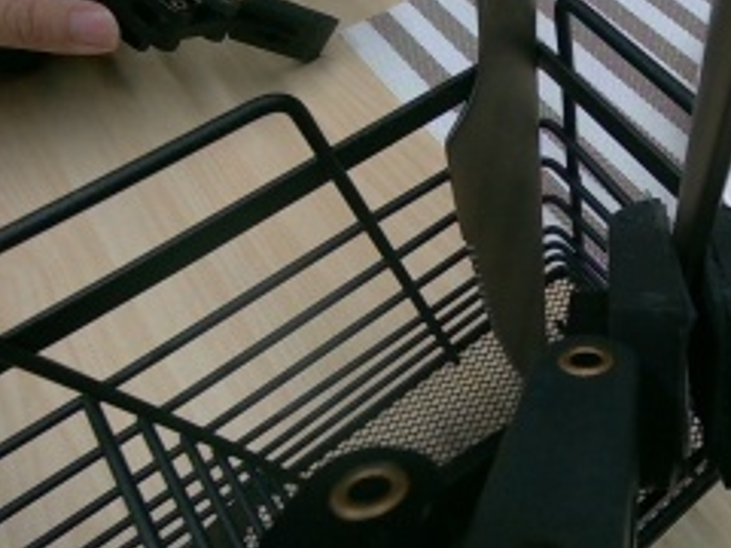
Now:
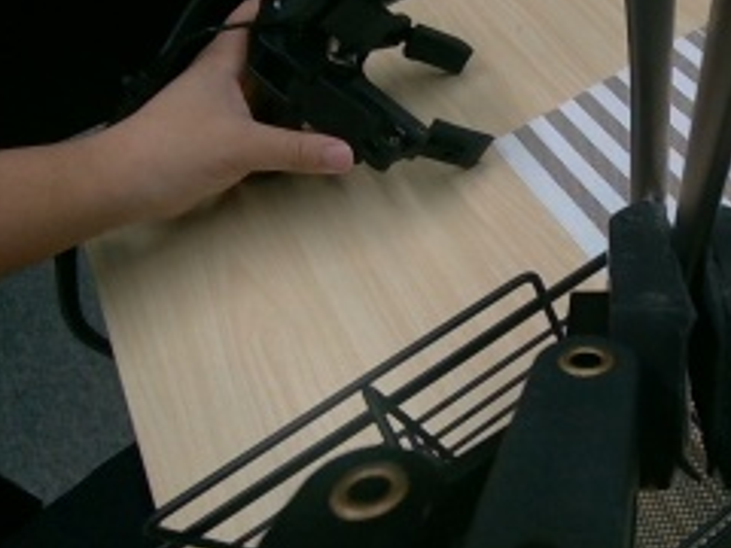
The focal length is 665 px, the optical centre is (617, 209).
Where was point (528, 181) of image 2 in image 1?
[385, 78]
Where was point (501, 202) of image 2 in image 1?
[351, 105]
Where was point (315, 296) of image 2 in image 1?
[76, 228]
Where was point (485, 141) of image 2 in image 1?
[327, 25]
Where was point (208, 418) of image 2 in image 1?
out of view
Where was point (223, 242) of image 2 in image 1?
out of view
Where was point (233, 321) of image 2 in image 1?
out of view
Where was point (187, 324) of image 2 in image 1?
out of view
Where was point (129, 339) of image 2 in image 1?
out of view
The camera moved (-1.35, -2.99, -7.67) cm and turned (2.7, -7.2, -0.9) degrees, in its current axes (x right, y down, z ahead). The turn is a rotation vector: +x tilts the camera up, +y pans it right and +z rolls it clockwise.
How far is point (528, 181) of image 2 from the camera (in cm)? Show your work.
Match in image 1: (385, 78)
Lens distortion: small
Without the rotation = (385, 78) rotated by (-2.7, 7.2, 0.9) degrees = (478, 111)
Parallax in y = 111 - 181 = -70 px
Pixels from centre = 111 - 209 = -98 px
Depth = (focal length × move down - pixels from centre × move ahead) / parallax = (665 × (-2.99) - (-98) × (-7.67)) / (-70) = (-1988.35 - 751.66) / (-70) = -2740.01 / (-70) = 39.1 cm
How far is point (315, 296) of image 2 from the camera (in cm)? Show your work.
Match in image 1: (76, 228)
Lens distortion: small
Without the rotation = (76, 228) rotated by (-2.7, 7.2, 0.9) degrees = (201, 249)
Parallax in x = 201 - 315 = -114 px
Pixels from centre = 201 - 617 = -416 px
Depth = (focal length × move right - pixels from centre × move ahead) / parallax = (665 × (-1.35) - (-416) × (-7.67)) / (-114) = (-897.75 - 3190.72) / (-114) = -4088.47 / (-114) = 35.9 cm
